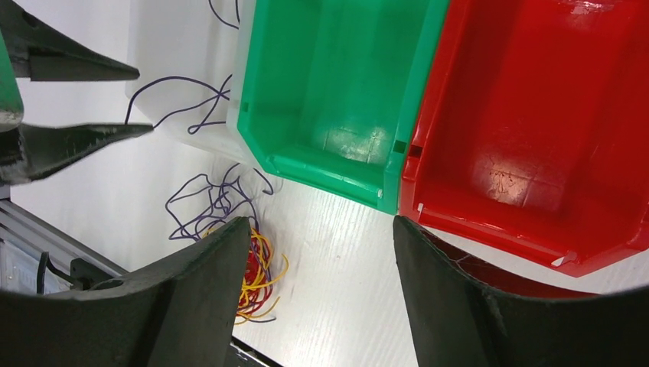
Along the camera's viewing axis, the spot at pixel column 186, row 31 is 31.9 cm out.
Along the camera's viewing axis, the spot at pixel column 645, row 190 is 15.5 cm out.
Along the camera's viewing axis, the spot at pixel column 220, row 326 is 10.4 cm out.
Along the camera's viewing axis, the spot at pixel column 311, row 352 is 34.3 cm out.
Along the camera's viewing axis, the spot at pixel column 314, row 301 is 33.1 cm out.
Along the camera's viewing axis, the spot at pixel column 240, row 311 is 32.8 cm out.
